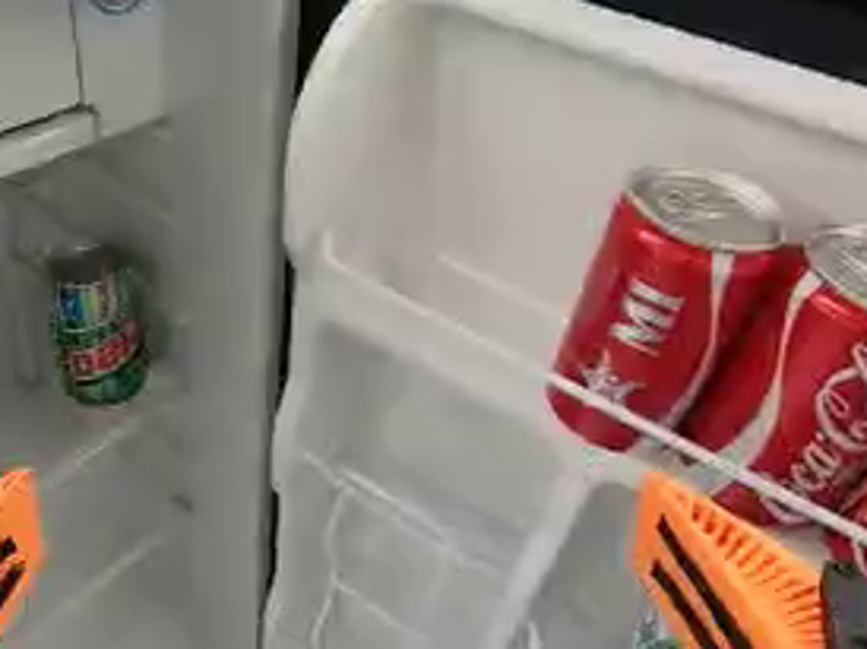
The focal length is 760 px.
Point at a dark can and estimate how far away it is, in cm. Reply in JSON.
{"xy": [99, 311], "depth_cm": 51.7}
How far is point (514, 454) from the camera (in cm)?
36.8
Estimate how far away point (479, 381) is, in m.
0.32
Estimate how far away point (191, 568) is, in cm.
75.5
